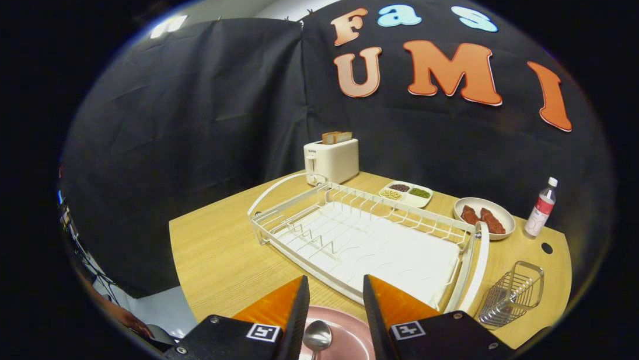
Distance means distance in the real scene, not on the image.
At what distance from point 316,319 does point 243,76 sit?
1.030 meters

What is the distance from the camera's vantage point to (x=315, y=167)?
58.1 centimetres

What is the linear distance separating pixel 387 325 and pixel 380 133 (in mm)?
792

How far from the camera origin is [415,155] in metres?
0.661

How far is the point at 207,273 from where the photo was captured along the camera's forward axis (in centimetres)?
27.8

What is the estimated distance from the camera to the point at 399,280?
240mm

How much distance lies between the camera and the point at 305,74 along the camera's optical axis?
0.923 m

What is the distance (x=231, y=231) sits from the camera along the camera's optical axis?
0.413m

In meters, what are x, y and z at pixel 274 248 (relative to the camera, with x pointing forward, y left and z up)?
(0.348, 0.091, -0.151)

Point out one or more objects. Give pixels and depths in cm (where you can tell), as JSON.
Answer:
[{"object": "white wire dish rack", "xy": [362, 245]}, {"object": "round pink plate", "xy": [345, 355]}, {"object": "shiny metal spoon", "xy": [314, 344]}, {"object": "wire basket", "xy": [512, 295]}, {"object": "wooden table", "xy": [217, 256], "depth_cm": 32.9}]

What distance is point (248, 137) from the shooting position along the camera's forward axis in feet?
2.832

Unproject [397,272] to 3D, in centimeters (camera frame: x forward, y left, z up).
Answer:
(25.7, -12.5, -17.0)

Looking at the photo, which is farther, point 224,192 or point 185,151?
point 224,192

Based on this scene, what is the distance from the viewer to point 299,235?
37.1 centimetres

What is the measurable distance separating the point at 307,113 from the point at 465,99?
0.807m

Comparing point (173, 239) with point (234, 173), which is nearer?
point (173, 239)

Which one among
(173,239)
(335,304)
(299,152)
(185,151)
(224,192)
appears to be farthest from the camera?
(299,152)

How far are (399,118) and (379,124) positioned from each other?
0.103 meters
